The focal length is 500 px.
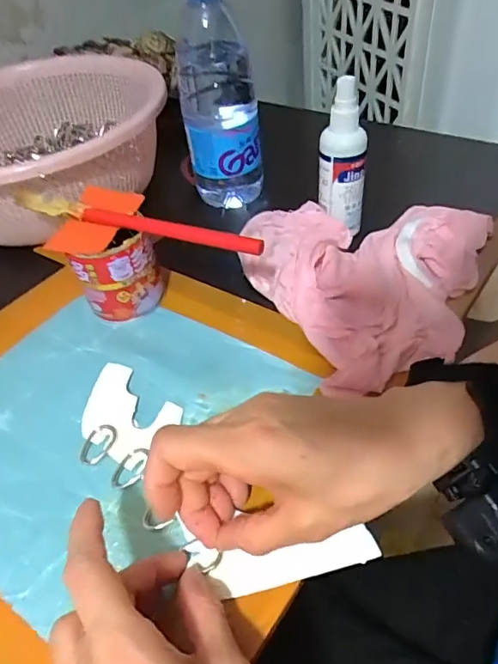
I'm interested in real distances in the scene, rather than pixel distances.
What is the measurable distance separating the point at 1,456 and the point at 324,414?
0.752ft

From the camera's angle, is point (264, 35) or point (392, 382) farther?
point (264, 35)

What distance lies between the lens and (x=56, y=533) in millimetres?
291

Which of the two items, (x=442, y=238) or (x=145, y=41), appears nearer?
(x=442, y=238)

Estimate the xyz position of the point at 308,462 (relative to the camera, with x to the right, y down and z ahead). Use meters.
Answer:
(0.026, 0.057, 0.214)

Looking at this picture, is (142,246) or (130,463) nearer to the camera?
(130,463)

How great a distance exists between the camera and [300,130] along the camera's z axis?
73.0 cm

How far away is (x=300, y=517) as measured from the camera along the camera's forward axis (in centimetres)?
22.5

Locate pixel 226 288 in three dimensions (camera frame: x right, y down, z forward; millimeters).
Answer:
(-20, -38, 436)

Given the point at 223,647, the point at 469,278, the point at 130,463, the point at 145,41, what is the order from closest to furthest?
1. the point at 223,647
2. the point at 130,463
3. the point at 469,278
4. the point at 145,41

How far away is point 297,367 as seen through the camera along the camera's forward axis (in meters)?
0.364

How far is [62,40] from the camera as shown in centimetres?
72.2

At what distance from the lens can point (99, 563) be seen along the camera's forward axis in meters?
0.205

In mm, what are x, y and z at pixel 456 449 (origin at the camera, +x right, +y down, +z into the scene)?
(98, 55, 231)

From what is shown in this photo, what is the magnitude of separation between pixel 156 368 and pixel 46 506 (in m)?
0.120

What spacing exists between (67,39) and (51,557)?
711 millimetres

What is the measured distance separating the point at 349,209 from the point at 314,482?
29.4 centimetres

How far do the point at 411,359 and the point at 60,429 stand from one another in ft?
0.814

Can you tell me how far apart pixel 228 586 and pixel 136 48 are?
0.656 m

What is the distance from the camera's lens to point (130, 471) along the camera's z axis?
0.311 meters

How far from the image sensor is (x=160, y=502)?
23.7cm

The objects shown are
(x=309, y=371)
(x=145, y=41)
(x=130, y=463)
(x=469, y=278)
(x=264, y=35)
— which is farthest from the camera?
(x=264, y=35)

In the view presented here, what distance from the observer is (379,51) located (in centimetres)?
78.1
